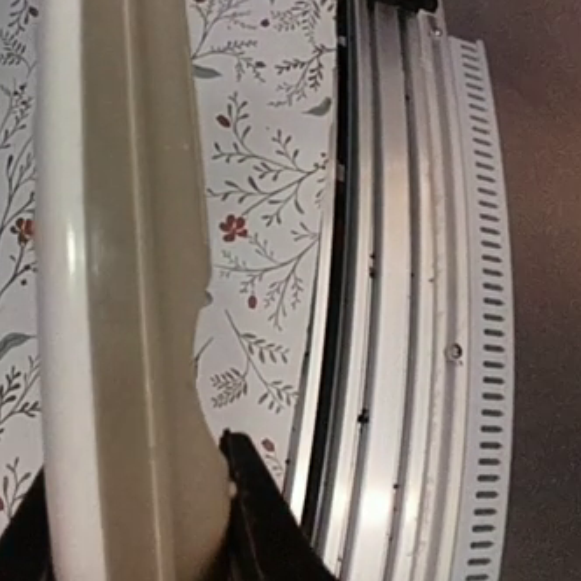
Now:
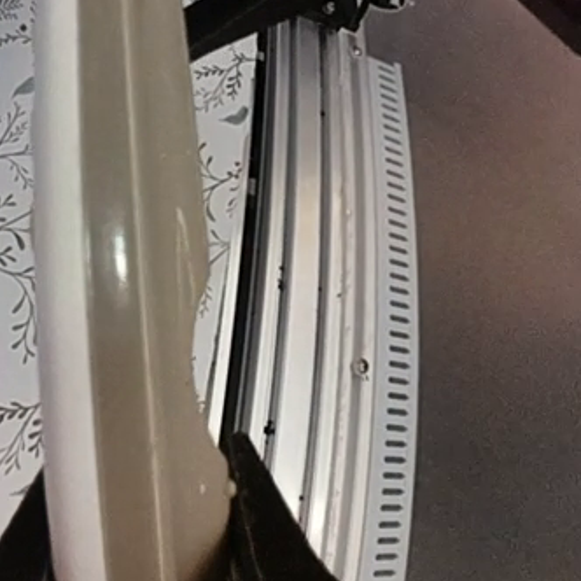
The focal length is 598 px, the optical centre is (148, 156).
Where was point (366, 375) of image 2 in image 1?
[460, 360]
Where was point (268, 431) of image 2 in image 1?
[362, 419]
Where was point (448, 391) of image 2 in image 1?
[545, 373]
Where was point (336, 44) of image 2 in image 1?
[416, 26]
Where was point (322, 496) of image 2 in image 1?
[417, 483]
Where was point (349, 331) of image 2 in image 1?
[442, 316]
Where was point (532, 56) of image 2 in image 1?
out of view
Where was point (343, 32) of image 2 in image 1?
[422, 13]
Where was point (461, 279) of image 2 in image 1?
[555, 257]
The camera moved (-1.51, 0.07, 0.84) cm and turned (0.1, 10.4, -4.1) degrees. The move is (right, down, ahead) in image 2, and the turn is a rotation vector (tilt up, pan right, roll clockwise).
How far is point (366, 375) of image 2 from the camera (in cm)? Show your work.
Same point in image 1: (460, 360)
Lens distortion: too large to triangulate
Estimated depth ≈ 36.1 cm
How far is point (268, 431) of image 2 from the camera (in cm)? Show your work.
Same point in image 1: (362, 419)
Lens distortion: too large to triangulate
Estimated depth ≈ 32.9 cm
